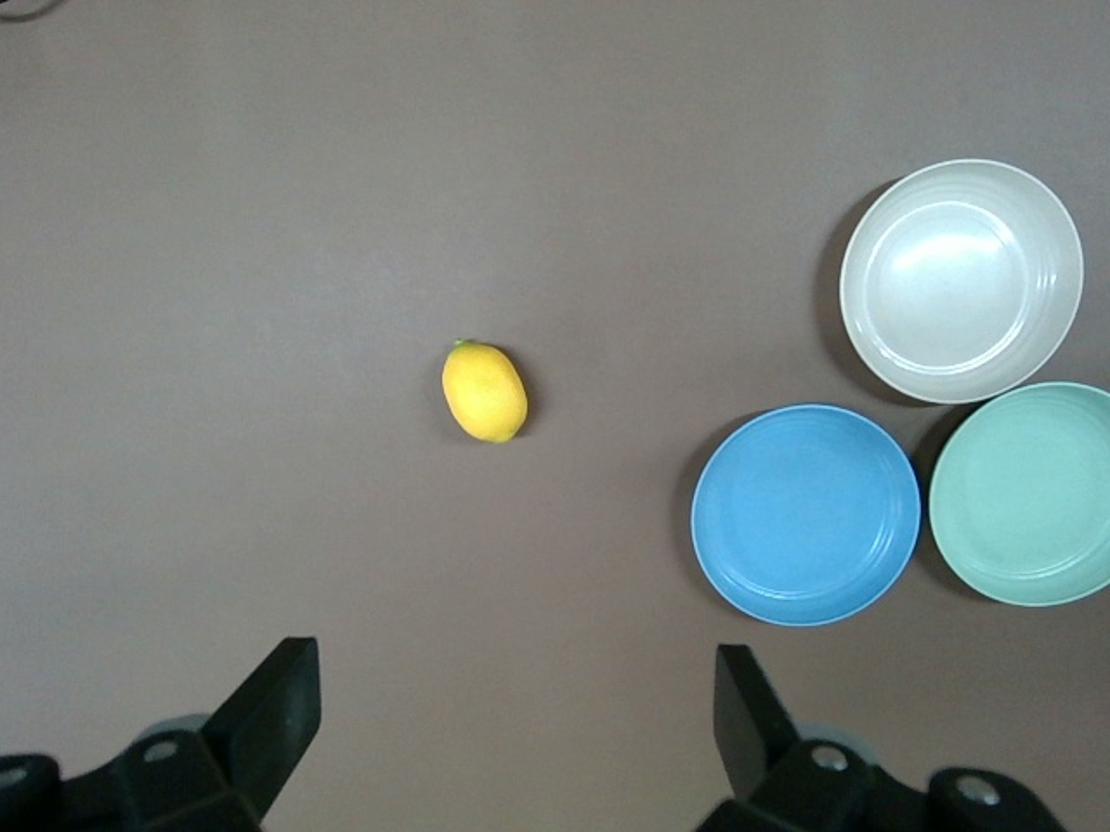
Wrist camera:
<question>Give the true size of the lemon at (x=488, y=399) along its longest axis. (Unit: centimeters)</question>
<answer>about 8.9 centimeters</answer>
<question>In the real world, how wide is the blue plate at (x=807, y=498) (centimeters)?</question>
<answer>about 19.6 centimeters</answer>
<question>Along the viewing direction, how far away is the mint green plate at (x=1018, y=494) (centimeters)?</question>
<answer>about 58.5 centimeters</answer>
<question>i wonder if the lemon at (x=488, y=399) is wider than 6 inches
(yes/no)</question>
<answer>no</answer>
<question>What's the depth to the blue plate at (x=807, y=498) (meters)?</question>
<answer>about 0.595 meters</answer>
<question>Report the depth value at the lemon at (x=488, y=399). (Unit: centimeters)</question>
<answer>about 54.1 centimeters</answer>
